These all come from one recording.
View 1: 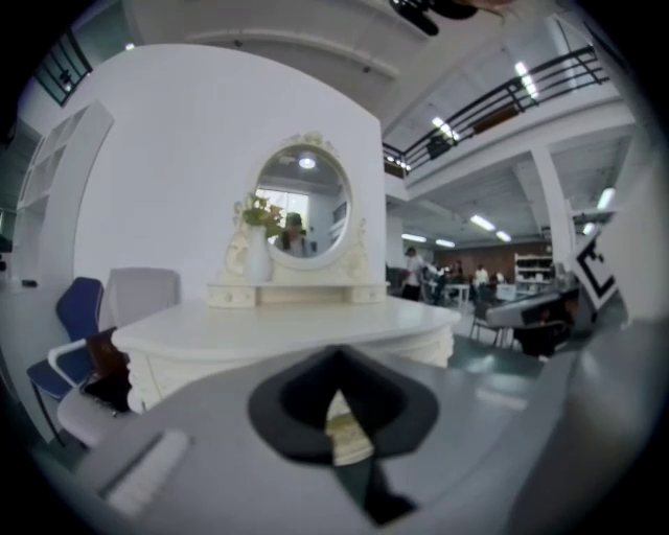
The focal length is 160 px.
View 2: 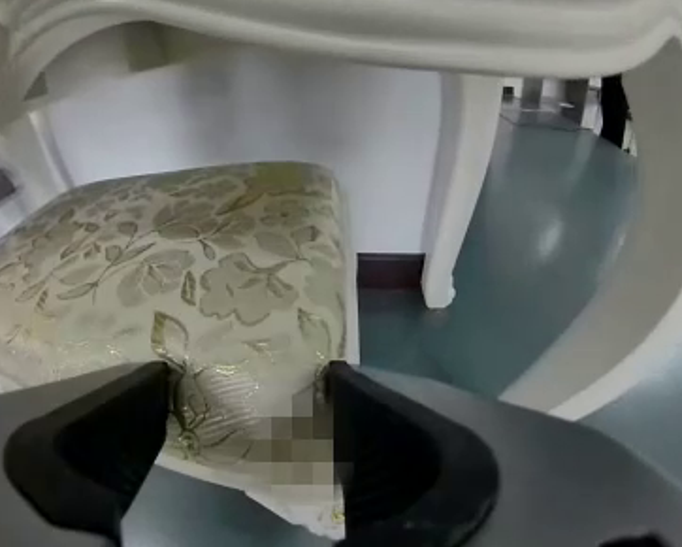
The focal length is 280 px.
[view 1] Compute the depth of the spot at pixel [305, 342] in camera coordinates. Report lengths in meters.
0.292 m
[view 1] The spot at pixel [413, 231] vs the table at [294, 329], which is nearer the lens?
the table at [294, 329]
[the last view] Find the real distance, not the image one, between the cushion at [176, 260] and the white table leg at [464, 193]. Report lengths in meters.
0.459 m
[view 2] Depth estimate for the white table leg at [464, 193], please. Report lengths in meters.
0.458 m
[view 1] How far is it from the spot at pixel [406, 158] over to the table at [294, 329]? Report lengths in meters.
3.951 m
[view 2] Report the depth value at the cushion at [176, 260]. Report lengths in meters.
0.108 m
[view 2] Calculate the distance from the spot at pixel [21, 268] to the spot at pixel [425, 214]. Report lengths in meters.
0.615 m
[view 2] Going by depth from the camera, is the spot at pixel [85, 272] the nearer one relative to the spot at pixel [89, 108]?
yep
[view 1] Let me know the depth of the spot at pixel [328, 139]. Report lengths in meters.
0.698 m
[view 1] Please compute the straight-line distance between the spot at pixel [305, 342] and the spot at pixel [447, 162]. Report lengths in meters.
3.009 m
